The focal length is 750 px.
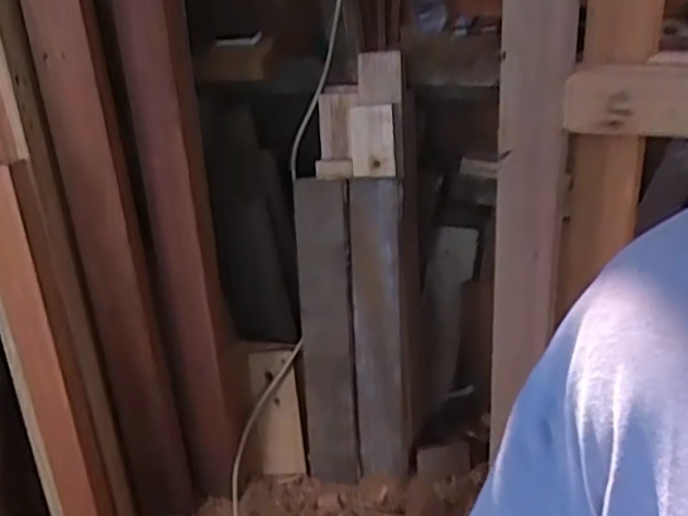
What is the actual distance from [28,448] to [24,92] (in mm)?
756

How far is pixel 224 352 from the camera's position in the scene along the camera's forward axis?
161.2 centimetres

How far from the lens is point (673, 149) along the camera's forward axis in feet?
5.00

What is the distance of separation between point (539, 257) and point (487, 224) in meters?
0.43

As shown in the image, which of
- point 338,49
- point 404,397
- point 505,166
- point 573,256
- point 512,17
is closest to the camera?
point 512,17

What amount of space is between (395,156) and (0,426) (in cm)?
99.1

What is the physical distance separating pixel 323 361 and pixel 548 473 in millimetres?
1267

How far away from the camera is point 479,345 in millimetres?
1711

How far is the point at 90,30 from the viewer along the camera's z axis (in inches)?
50.64

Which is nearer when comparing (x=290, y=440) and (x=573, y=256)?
(x=573, y=256)

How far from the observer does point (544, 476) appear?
1.056ft

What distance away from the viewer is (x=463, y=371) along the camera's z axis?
1.73m

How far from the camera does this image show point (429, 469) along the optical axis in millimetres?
1512

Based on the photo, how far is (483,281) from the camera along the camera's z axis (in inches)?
65.10

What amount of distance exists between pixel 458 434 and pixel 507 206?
0.74 meters

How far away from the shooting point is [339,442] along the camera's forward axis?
1.57 metres

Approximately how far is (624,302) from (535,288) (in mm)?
1080

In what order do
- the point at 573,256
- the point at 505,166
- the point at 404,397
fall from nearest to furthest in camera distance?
1. the point at 505,166
2. the point at 573,256
3. the point at 404,397

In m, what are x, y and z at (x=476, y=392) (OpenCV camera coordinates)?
(0.311, 0.316, 1.756)

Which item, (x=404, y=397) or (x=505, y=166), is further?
(x=404, y=397)

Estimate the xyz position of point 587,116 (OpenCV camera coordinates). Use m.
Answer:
(0.343, -0.199, 1.045)

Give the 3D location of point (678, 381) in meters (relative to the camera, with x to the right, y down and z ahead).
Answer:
(0.102, 0.038, 0.225)
